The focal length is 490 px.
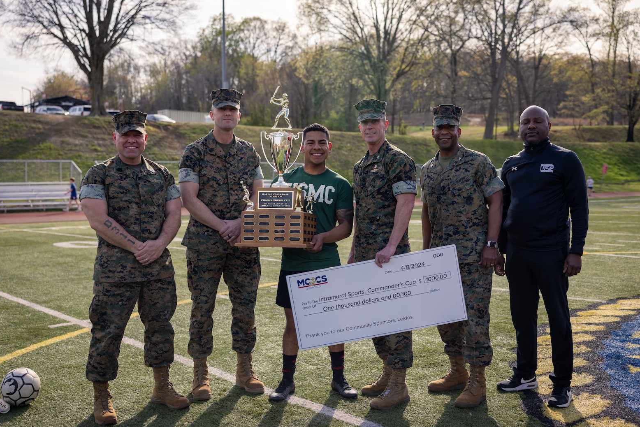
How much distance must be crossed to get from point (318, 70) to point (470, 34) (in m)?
13.5

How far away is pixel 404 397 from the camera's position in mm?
3780

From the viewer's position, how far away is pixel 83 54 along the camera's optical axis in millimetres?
31034

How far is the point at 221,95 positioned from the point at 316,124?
80 centimetres

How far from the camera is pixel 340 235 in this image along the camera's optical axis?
3829 mm

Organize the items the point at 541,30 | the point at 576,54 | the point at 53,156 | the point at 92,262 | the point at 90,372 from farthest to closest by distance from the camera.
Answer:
the point at 576,54 → the point at 541,30 → the point at 53,156 → the point at 92,262 → the point at 90,372

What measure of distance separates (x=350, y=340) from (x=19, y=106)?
53705mm

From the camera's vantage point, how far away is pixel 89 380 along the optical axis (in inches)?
147

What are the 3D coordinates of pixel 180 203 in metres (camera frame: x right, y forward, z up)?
(-1.13, 3.94, 0.08)

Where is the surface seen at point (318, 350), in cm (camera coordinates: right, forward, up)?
(-2, 506, -141)

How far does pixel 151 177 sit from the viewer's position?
3675mm

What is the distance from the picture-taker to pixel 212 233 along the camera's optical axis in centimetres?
392

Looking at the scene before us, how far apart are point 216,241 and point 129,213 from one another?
690 millimetres

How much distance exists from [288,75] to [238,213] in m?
52.5

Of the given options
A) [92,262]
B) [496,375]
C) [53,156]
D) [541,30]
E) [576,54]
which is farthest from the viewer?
[576,54]

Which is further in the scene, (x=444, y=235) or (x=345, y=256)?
(x=345, y=256)

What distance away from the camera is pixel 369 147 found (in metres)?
3.96

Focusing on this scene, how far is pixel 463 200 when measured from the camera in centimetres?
380

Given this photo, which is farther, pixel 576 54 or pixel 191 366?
pixel 576 54

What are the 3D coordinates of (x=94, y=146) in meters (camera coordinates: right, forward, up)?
(-13.06, 28.28, 3.89)

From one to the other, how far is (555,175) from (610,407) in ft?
5.71

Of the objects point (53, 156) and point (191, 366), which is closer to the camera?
point (191, 366)

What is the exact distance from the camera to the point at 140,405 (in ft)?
12.3
